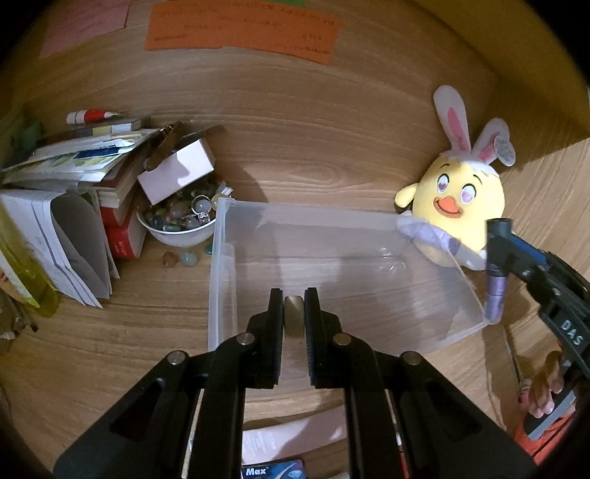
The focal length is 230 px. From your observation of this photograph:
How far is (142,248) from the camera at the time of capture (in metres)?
0.227

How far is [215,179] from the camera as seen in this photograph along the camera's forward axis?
0.245m

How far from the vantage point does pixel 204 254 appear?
24.5 centimetres

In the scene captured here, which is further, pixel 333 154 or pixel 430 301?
pixel 333 154

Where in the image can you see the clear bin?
(221, 258)

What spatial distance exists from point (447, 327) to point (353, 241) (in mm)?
164

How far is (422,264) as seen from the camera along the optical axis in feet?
0.896

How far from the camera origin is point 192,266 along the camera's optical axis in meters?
0.230

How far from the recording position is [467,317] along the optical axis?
0.185m

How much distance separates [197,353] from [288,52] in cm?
31.3

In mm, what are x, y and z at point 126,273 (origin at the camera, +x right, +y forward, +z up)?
(-185, 198, -39)

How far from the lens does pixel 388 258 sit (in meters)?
0.305

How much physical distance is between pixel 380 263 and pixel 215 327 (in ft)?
0.798

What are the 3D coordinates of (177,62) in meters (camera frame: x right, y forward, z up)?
(-0.124, 0.160, 0.186)

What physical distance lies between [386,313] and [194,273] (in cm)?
22.1

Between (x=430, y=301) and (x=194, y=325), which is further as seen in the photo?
(x=430, y=301)

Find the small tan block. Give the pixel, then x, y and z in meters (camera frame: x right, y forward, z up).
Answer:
(294,313), at (0.000, 0.108, -0.037)

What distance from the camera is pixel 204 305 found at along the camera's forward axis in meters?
0.202

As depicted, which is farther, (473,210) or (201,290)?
(473,210)
